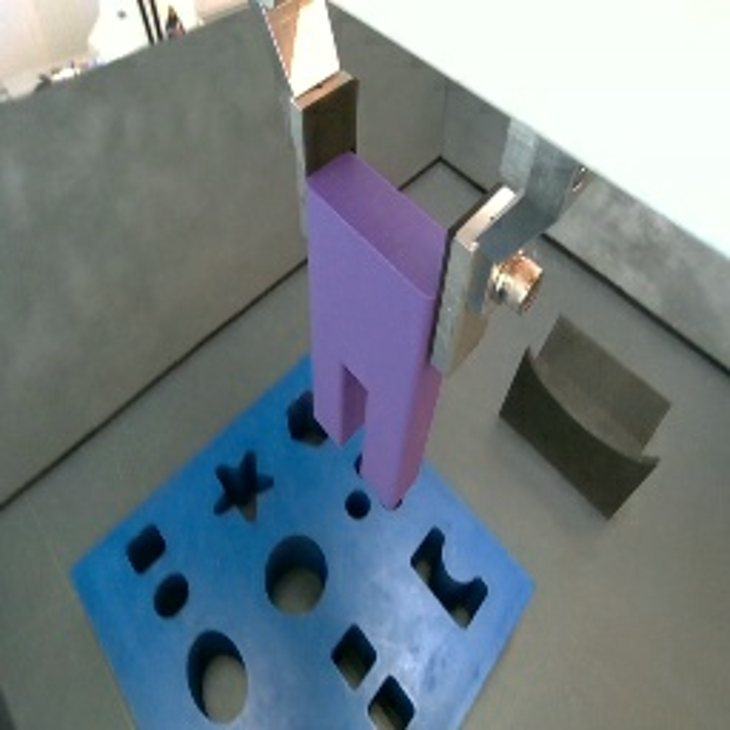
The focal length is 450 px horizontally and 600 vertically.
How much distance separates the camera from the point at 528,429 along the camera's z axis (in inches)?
16.72

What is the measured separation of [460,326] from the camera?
0.121m

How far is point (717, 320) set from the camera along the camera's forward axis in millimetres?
491

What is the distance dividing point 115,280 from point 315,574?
0.267m

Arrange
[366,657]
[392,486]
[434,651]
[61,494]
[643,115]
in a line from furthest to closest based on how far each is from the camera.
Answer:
[61,494], [366,657], [434,651], [392,486], [643,115]

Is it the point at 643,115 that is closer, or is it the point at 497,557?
the point at 643,115

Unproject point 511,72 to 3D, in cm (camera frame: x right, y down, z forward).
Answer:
(2.6, -3.7, 7.4)

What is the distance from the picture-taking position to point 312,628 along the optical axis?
290 mm

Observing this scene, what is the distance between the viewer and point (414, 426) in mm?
166

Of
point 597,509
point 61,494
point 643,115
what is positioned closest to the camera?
point 643,115

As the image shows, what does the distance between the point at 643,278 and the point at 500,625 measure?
39.1 cm

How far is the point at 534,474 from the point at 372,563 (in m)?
0.188

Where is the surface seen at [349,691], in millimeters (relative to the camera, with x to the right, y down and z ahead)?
(-4, 150, 275)

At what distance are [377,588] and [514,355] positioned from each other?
268 millimetres

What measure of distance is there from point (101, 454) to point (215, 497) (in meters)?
0.139

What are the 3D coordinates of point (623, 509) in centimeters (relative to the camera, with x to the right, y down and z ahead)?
(24.3, 9.6, 40.4)

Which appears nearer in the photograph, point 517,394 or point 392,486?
point 392,486

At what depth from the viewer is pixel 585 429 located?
0.374m

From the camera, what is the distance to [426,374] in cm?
14.6

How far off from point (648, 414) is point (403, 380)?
0.389 metres

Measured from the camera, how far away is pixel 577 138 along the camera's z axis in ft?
0.228

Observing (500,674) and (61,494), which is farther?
(61,494)

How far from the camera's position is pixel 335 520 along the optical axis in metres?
0.327
